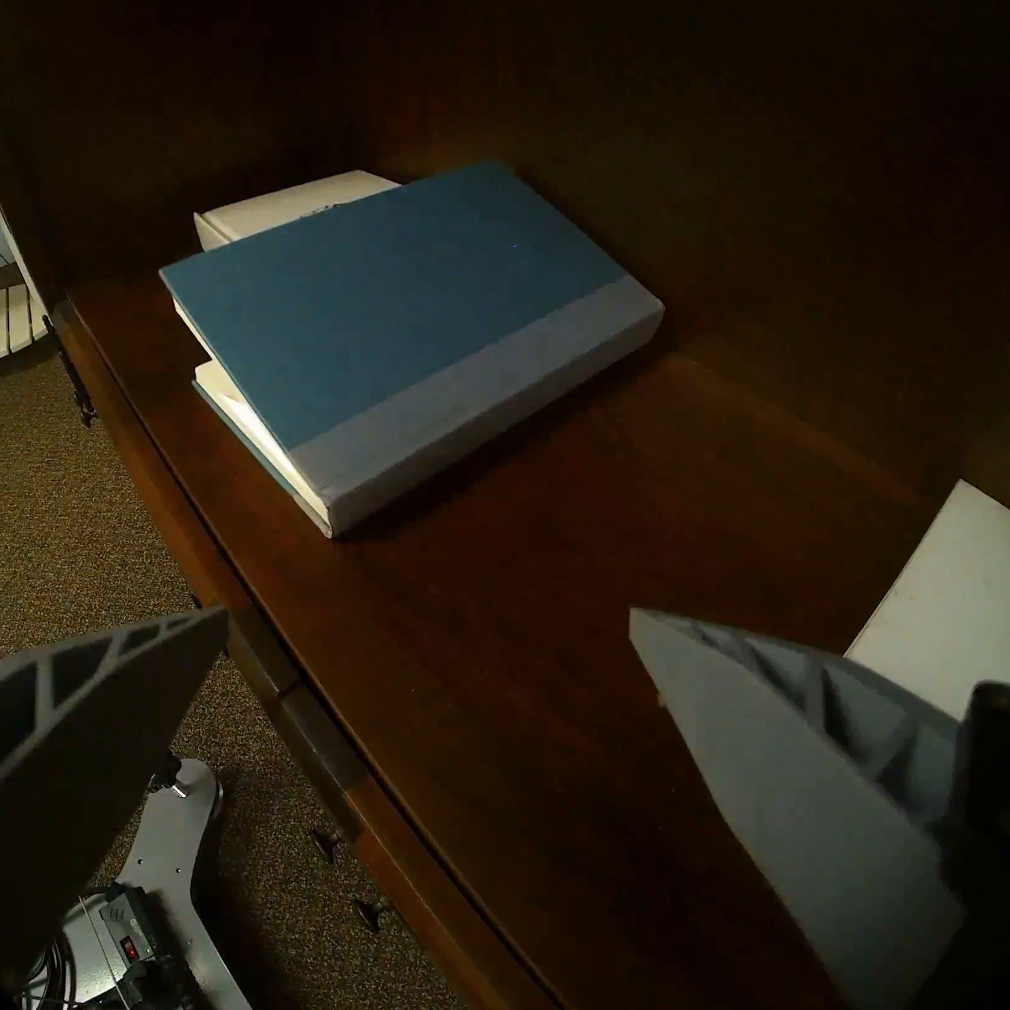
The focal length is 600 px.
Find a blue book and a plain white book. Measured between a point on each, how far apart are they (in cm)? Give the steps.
Blue book: pixel (381, 331), depth ≈ 30.5 cm
Plain white book: pixel (990, 599), depth ≈ 20.7 cm
Gap across the image ≈ 28.2 cm
Depth gap = 30.5 − 20.7 = 9.8 cm
Total distance = √(gap across the image² + depth gap²) = √(28.2² + 9.8²) = 29.9 cm
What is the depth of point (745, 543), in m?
0.260
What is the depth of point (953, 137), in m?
0.197
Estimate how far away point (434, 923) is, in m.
0.175
